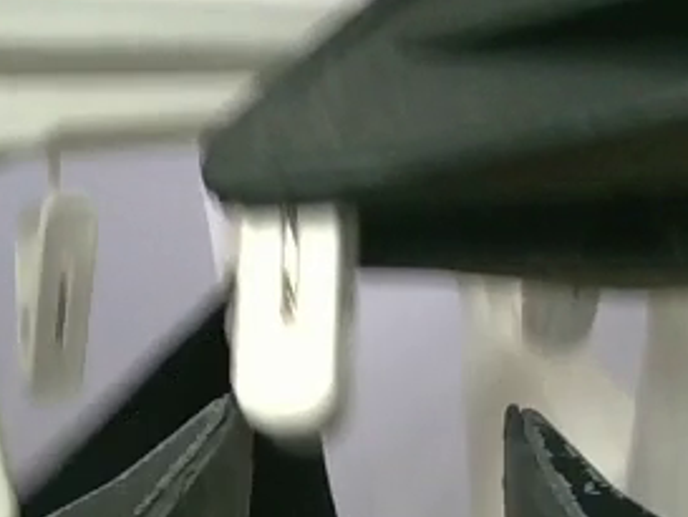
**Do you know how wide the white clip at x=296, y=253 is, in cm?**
1.6

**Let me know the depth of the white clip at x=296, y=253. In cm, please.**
14.3

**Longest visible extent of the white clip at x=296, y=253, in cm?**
3.4

